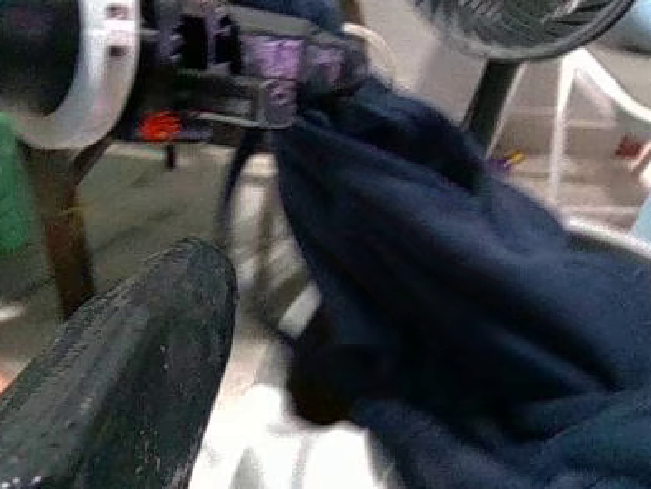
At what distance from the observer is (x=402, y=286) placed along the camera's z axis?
29.0cm

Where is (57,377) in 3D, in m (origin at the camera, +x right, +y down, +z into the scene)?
(-0.026, 0.013, 0.067)

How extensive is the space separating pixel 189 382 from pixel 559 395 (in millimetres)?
220

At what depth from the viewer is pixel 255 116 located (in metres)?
0.215

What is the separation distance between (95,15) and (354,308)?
169mm

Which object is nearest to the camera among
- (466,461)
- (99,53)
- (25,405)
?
(25,405)

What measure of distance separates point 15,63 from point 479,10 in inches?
20.41

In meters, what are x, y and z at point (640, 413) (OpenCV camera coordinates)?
(0.125, 0.068, 0.252)

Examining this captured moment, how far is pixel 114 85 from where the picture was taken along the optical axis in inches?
7.32

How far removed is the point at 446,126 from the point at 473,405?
126 mm

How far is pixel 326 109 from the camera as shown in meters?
0.270

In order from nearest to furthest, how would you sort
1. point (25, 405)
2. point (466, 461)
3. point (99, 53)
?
point (25, 405), point (99, 53), point (466, 461)

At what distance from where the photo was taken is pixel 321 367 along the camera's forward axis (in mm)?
301

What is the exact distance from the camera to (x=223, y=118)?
0.211 meters

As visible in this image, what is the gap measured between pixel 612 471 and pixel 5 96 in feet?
0.761

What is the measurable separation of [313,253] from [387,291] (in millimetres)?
39

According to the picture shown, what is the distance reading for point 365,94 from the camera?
27.8cm

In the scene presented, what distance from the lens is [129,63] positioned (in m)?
0.185

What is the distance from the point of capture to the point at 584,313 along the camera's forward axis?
0.274m

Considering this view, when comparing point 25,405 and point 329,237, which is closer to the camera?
point 25,405

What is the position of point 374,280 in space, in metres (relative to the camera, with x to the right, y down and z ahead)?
(0.022, 0.016, 0.296)

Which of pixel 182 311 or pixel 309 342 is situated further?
pixel 309 342
